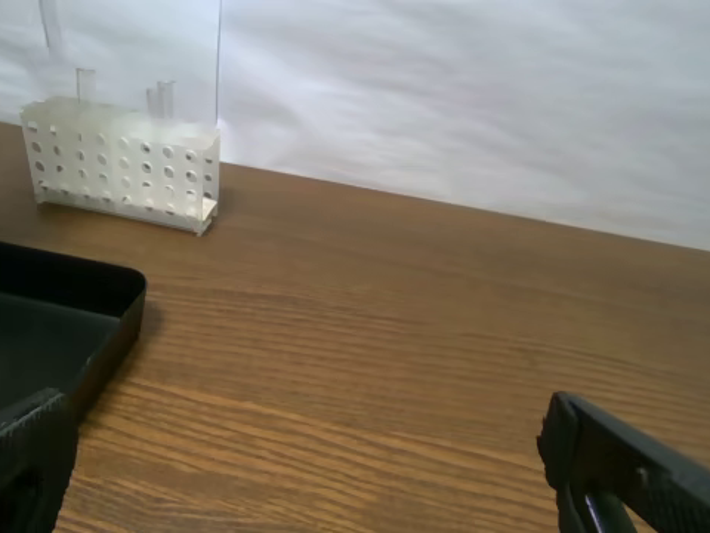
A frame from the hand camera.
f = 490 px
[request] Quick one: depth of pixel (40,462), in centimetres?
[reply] 8.2
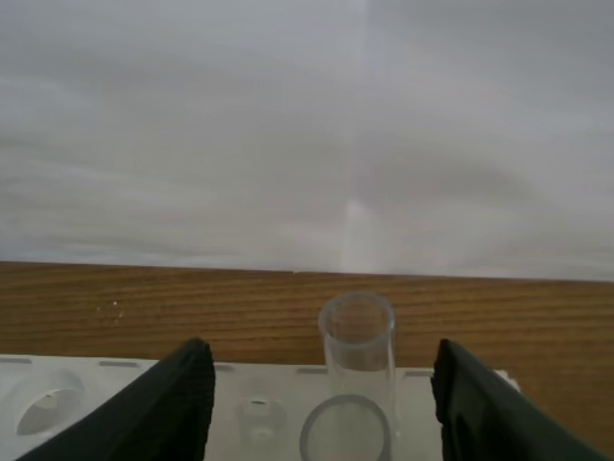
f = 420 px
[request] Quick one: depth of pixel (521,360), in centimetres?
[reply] 23.8
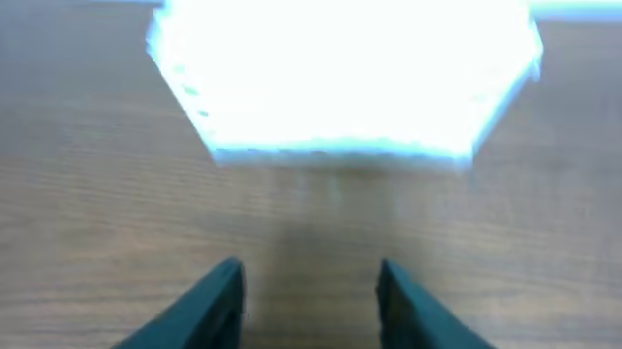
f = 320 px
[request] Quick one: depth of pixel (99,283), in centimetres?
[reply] 19.7
